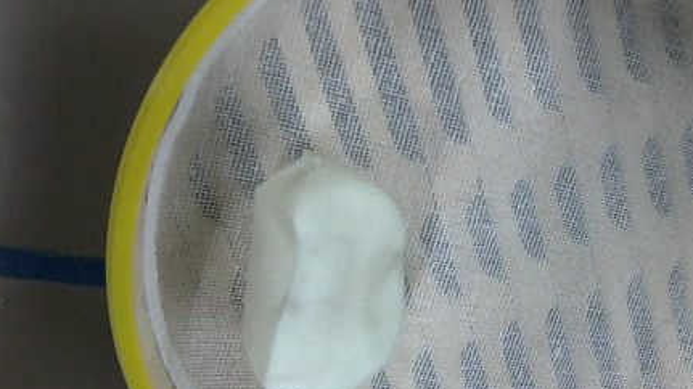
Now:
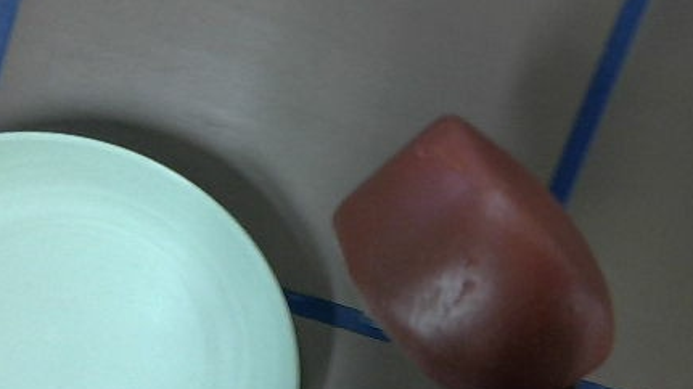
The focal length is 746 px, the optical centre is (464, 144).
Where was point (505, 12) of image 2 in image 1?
out of view
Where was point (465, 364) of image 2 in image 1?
moved
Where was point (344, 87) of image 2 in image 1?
out of view
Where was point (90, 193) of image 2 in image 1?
out of view
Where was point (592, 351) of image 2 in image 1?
moved
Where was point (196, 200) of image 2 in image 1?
out of view
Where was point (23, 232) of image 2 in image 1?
out of view
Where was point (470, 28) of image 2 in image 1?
out of view
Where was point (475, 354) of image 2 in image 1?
moved
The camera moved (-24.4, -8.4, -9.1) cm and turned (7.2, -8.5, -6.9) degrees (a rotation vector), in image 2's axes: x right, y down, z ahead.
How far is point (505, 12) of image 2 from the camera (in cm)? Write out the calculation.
Match in image 1: out of view, so can't triangulate
Estimated depth: about 31.2 cm
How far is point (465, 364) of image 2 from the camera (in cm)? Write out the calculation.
Match in image 1: it moved, so can't triangulate
Estimated depth: about 14.4 cm
